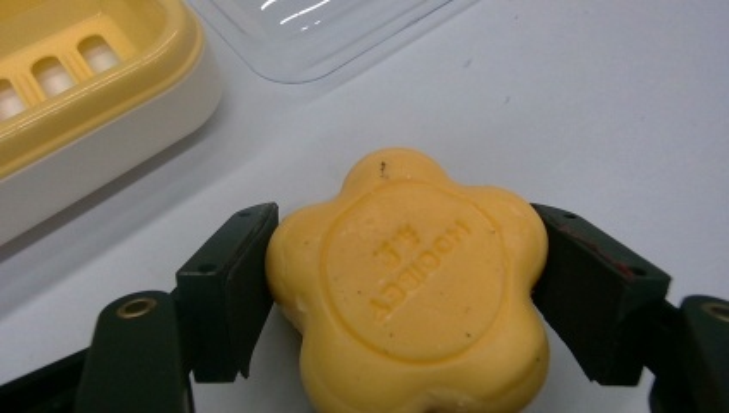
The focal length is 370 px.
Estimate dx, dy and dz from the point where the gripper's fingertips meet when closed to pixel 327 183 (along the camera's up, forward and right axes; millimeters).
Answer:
(15, 10, -22)

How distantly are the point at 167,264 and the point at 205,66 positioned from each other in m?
0.06

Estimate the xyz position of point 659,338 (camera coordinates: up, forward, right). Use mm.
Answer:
(-22, 63, 50)

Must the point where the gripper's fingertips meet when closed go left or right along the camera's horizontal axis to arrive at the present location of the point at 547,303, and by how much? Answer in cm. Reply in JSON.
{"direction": "right", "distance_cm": 3.1}

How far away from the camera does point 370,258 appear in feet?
0.21

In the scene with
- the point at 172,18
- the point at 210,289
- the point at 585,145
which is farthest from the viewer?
the point at 585,145

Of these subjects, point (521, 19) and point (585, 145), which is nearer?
point (585, 145)

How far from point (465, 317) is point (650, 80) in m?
0.14

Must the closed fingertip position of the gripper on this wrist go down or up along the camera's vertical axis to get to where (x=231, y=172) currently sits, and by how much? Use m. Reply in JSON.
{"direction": "up", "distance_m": 0.019}

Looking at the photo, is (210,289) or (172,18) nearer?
(210,289)

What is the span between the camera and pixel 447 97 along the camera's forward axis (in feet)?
0.46

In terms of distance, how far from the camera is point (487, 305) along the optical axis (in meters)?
0.06

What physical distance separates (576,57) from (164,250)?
6.54 inches

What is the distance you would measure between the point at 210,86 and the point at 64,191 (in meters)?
0.05

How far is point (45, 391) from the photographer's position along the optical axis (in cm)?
5.7

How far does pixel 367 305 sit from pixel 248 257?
0.03 m

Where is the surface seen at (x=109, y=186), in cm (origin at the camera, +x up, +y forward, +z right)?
(0.7, 12.4, -8.5)

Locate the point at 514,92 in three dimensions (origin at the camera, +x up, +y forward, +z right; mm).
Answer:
(43, 140, 56)

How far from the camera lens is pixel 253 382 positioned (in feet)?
0.32

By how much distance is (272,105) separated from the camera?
138mm

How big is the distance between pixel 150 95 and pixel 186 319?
0.07 meters

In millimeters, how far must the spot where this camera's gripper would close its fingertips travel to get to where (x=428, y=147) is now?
35

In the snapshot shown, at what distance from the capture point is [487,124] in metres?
0.13

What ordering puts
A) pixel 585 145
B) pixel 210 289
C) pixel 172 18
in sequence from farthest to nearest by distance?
pixel 585 145 > pixel 172 18 > pixel 210 289

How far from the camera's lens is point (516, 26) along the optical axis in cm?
15.5

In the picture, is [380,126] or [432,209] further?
[380,126]

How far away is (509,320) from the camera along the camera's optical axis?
62mm
